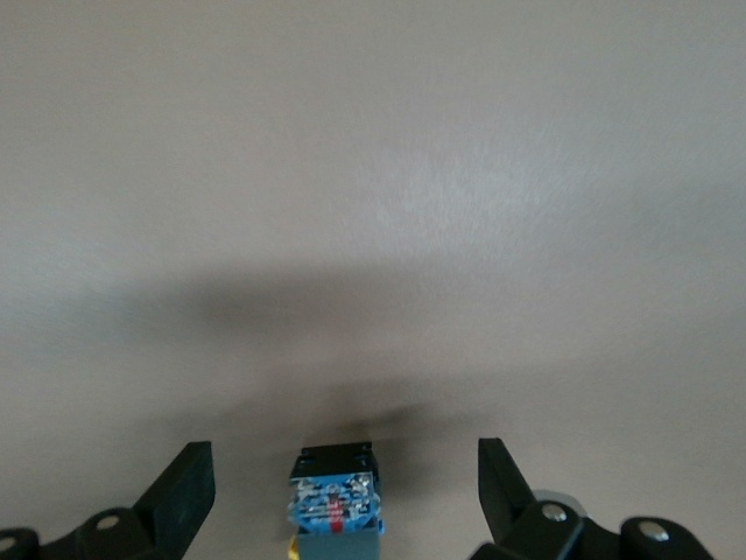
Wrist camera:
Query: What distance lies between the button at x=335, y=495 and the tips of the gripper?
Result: 0.027 m
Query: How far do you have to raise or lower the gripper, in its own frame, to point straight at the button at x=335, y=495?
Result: down: 0.025 m
